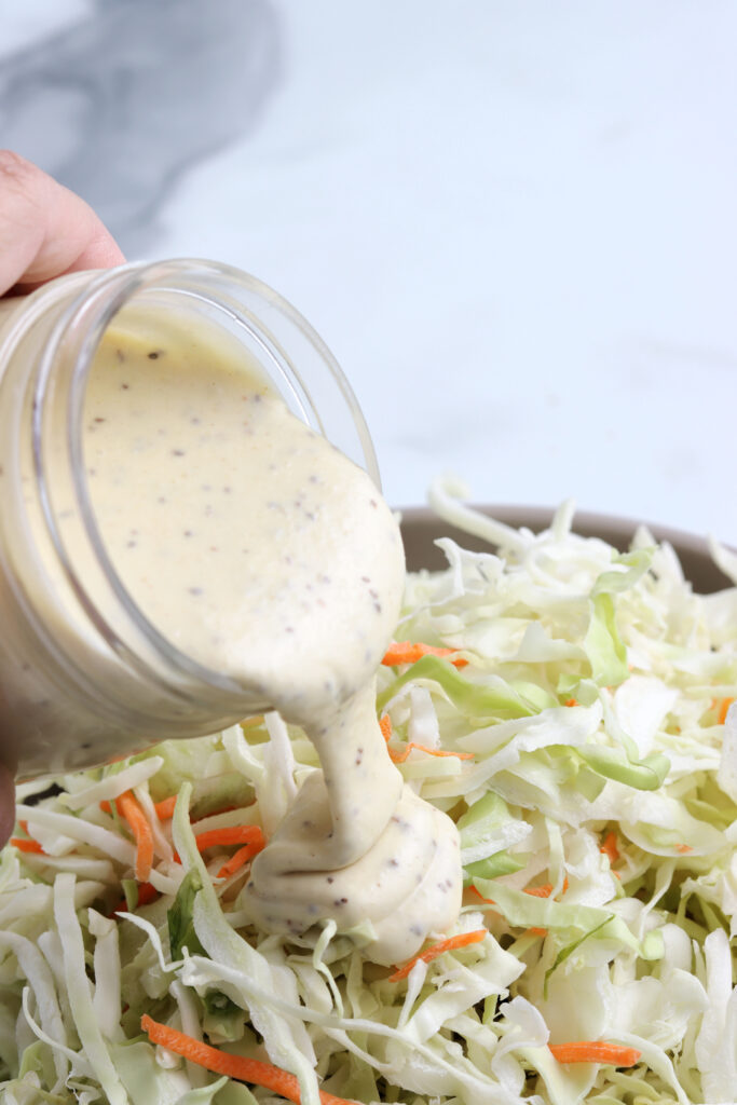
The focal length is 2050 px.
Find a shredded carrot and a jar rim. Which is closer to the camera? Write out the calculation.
Shredded carrot: pixel (527, 890), depth ≈ 39.3 cm
Jar rim: pixel (85, 351), depth ≈ 31.2 cm
Depths: 31.2 < 39.3
Closer to the camera: jar rim
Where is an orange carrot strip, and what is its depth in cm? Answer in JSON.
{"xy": [440, 951], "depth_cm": 37.0}
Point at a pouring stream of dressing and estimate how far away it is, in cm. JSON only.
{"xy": [274, 614], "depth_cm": 32.7}
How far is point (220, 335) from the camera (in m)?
0.362
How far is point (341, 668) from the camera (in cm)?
33.0
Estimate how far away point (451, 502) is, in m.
0.480
